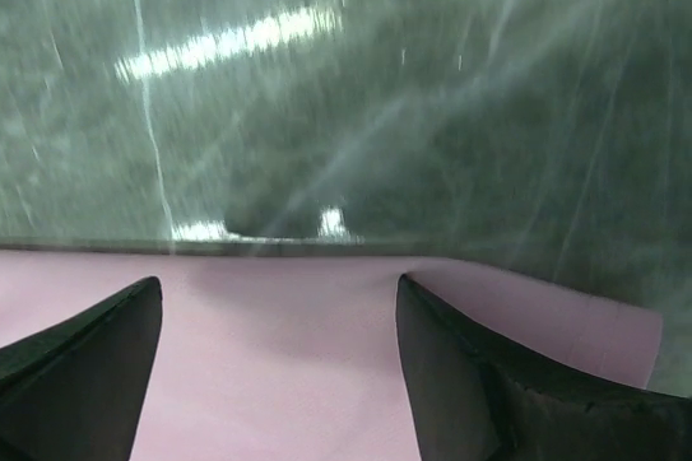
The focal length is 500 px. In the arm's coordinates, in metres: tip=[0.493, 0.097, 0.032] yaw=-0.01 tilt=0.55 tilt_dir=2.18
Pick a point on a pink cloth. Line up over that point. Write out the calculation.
Pink cloth: at (277, 431)
Where the gripper would land: (292, 268)
Offset right in the image ~ -0.008 m
Offset up in the image ~ -0.077 m
Image right, in the arm's axes = (cos(yaw), sin(yaw)) = (cos(-0.01), sin(-0.01)) = (1.000, -0.010)
Image up, in the arm's axes = (-sin(yaw), cos(yaw)) = (0.010, 1.000)
Move = offset right * image right + offset up * image up = -0.008 * (1.000, -0.010) + (-0.077) * (0.010, 1.000) = (-0.009, -0.077) m
New position = tip + move = (0.493, 0.097) + (-0.009, -0.077) = (0.484, 0.020) m
Length of the move = sqrt((-0.009)**2 + (-0.077)**2) = 0.078 m
Lined up before the move (within 0.02 m)? 0.078 >= 0.02, so no
